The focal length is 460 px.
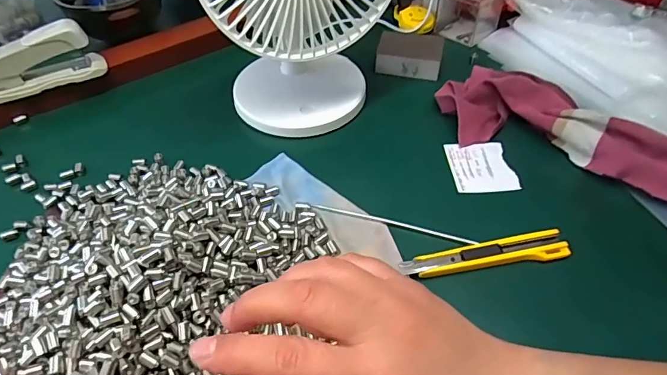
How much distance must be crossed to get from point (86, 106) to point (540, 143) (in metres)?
0.501

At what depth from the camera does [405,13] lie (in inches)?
22.44

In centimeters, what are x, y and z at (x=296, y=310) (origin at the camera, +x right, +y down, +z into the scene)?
(-1.6, 5.2, 19.1)

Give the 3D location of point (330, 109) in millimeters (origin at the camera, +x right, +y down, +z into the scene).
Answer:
(-4, -77, 449)

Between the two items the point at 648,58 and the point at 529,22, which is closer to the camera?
the point at 648,58

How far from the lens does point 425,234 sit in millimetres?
362

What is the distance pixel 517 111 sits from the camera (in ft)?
1.449

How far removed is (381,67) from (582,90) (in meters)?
0.210

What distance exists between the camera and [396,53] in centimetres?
50.4

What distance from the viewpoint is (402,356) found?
18.9 centimetres

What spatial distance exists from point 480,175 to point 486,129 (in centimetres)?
6.2

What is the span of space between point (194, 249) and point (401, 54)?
0.321 m

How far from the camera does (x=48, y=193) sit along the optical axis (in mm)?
386

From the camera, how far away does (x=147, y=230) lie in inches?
12.51

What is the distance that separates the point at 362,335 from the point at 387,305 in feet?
0.069

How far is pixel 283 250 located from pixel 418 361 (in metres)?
0.162

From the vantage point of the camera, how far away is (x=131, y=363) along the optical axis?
26.3cm

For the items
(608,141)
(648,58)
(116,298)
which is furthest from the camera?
(648,58)

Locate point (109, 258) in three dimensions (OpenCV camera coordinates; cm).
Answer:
(-15.2, 4.8, 29.9)

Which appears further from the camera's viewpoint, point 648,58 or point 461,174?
point 648,58

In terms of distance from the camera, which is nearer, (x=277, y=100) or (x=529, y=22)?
(x=277, y=100)

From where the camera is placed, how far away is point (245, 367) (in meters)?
0.182

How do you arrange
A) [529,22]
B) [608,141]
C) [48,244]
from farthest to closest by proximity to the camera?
[529,22], [608,141], [48,244]
